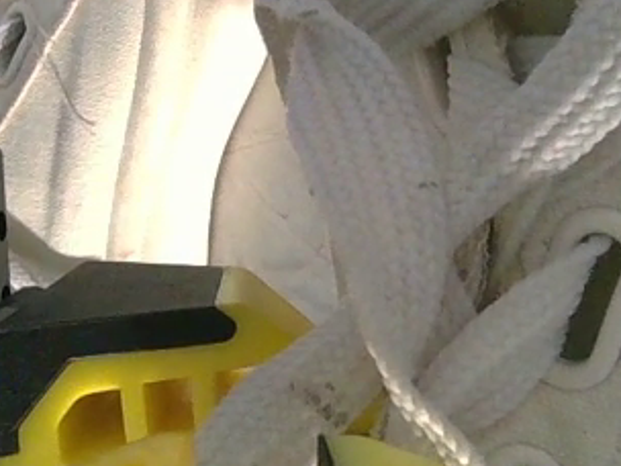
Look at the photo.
<question>Depth check: is pixel (409,178) in front of pixel (48,60) from the camera's point of view? (yes/no)</question>
<answer>Yes.</answer>
<question>Depth check: is pixel (272,383) in front of pixel (190,215) from the camera's point of view? (yes/no)</question>
<answer>Yes.</answer>
<question>Depth check: is pixel (562,256) in front of pixel (164,236) from the camera's point of view? (yes/no)</question>
<answer>Yes.</answer>
<question>Quick one: depth of pixel (501,88)? [meters] Tell me briefly.</question>
<answer>Roughly 0.114 metres.</answer>
<question>Now find how far pixel (409,178) is from pixel (272,383). [meters] Tell me briefly.</question>
<answer>Estimated: 0.032 metres.</answer>
